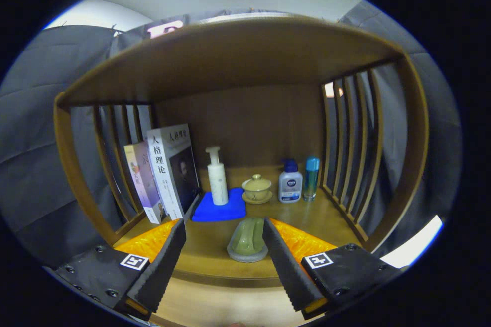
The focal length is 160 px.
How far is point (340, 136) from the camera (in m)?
0.315
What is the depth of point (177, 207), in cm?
35.0
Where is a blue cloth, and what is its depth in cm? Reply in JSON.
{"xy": [210, 212], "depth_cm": 38.2}
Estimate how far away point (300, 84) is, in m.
0.395
